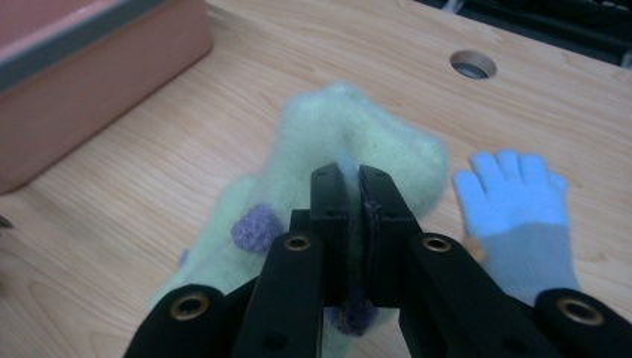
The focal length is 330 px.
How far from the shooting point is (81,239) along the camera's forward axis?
0.23m

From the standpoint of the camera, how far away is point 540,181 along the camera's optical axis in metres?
0.25

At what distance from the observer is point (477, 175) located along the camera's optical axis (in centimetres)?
26.3

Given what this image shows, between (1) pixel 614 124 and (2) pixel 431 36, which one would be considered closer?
(1) pixel 614 124

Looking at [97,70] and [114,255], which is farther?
[97,70]

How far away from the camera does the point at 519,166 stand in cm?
26.4

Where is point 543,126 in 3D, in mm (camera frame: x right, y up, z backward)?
(214, 49, -302)

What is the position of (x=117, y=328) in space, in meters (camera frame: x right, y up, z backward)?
(-0.122, -0.092, -0.197)

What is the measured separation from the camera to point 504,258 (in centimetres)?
21.5

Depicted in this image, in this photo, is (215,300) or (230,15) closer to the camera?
(215,300)

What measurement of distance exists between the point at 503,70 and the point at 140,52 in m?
0.36

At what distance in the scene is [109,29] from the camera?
23.6 cm

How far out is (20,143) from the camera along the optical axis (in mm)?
229

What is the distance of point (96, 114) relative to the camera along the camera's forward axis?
267mm

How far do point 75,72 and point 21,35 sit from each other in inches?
7.37

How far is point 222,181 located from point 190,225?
0.141 ft

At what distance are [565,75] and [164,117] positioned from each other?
0.41 metres
